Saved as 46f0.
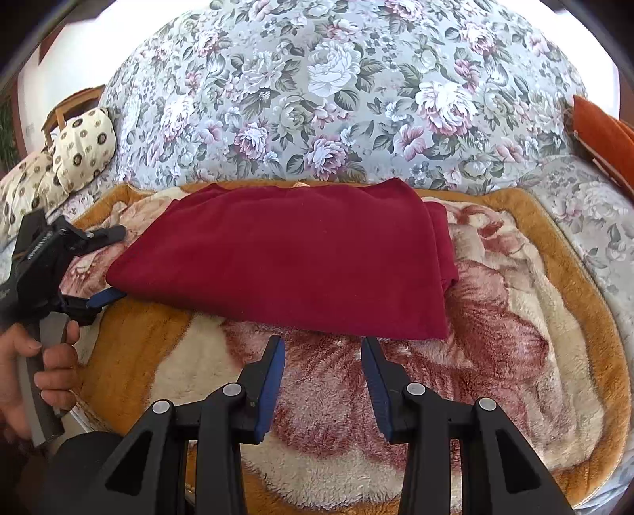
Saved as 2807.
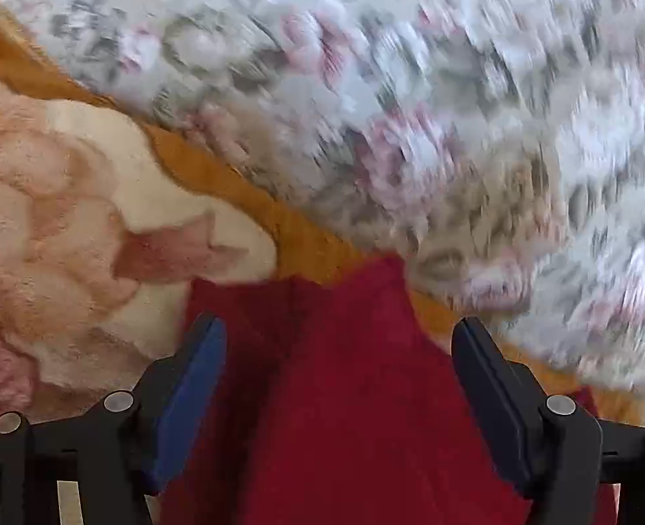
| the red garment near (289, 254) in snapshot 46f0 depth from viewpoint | 21.8 cm. |
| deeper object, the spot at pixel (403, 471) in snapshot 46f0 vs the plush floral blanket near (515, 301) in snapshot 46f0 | The plush floral blanket near (515, 301) in snapshot 46f0. |
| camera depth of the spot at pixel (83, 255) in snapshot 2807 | 19.1 cm. |
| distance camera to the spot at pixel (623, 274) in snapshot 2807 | 39.1 cm. |
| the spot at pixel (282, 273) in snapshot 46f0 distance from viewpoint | 20.5 cm. |
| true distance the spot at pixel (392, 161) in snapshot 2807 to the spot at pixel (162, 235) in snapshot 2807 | 18.0 cm. |
